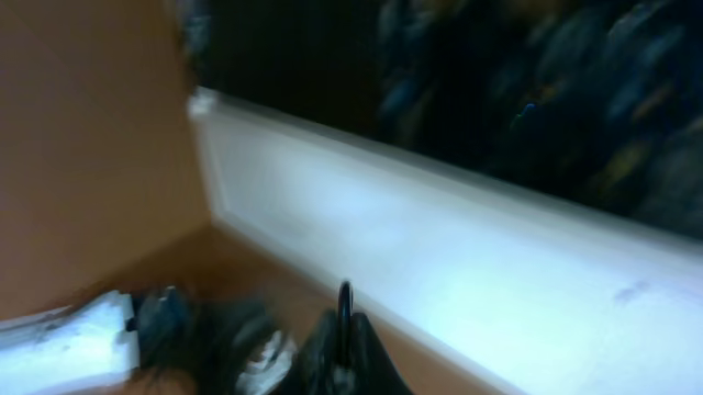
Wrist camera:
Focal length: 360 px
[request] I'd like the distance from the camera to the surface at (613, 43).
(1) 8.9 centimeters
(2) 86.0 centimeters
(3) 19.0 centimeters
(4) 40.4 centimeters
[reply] (4) 40.4 centimeters
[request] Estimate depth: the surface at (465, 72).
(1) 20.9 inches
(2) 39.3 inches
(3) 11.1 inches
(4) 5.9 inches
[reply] (1) 20.9 inches
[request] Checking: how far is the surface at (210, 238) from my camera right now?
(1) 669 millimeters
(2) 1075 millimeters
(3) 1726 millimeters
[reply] (2) 1075 millimeters
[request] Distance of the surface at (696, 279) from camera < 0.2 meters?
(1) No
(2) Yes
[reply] (1) No
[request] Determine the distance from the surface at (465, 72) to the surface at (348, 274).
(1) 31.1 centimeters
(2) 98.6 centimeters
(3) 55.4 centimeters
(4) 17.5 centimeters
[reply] (3) 55.4 centimeters
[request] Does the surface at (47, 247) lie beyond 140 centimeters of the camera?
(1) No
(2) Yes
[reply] (1) No
